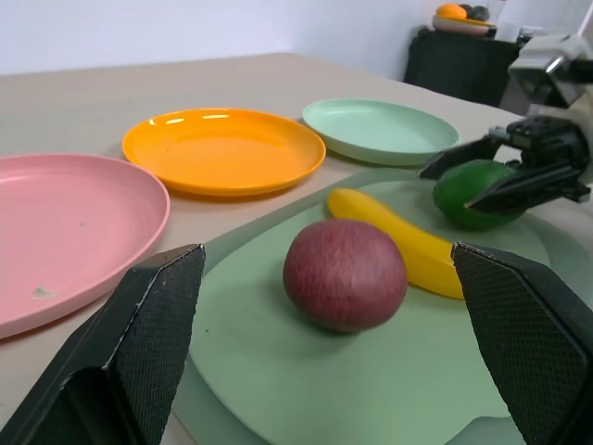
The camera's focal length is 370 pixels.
[request] Pixel x=40, y=199 or pixel x=44, y=273: which one is farther away from the camera?
[reply] Pixel x=40, y=199
[request] Please estimate how far pixel x=330, y=342 lies from pixel x=355, y=265.
[reply] 0.051m
[request] Is pixel x=330, y=342 or is pixel x=325, y=134 the farther one from the camera?
[reply] Pixel x=325, y=134
[request] Give me the range from the camera to pixel x=355, y=265.
[reply] 0.164m
[request] Which is farther away in this picture, pixel x=446, y=218 or pixel x=384, y=215?
[reply] Pixel x=446, y=218
[request] Distance between pixel x=44, y=273 and pixel x=384, y=215 please
[reply] 0.218m
